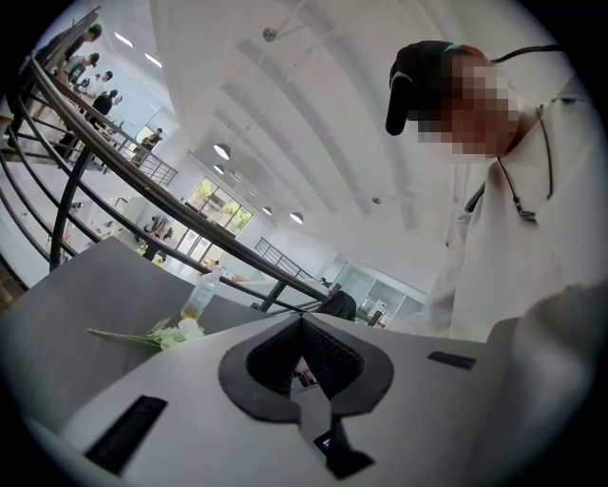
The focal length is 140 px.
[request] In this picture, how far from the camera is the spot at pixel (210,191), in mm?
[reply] 6081 millimetres.
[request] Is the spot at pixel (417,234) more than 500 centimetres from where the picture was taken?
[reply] No.
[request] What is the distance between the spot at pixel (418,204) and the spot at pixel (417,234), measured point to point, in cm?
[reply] 113.8 centimetres.
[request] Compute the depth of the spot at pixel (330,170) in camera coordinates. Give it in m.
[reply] 3.834 metres.
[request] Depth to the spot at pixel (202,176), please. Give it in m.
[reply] 5.637 metres.
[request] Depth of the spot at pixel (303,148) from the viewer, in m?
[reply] 3.675 metres.
